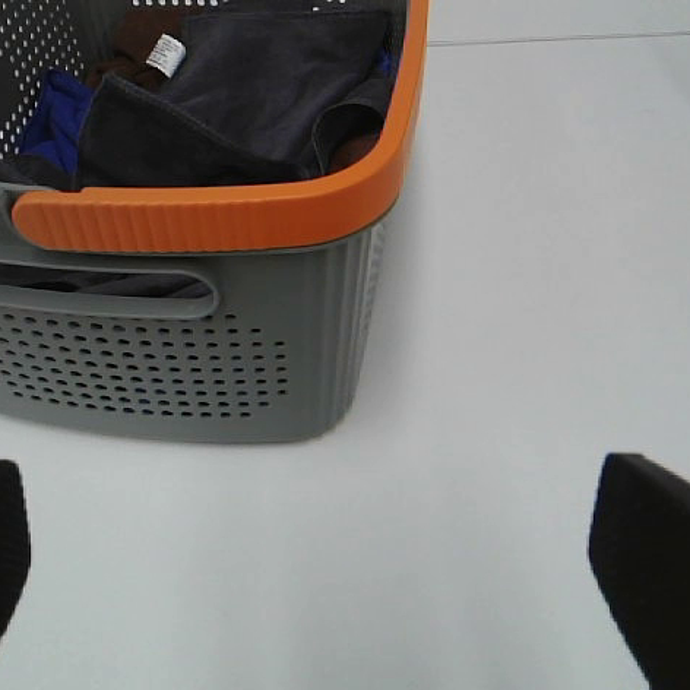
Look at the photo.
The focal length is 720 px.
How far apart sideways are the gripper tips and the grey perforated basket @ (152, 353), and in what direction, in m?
0.07 to the left
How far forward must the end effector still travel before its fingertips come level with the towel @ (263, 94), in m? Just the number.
0.44
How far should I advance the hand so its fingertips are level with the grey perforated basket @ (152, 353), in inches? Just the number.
8
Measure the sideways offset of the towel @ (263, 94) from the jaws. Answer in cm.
3 to the left
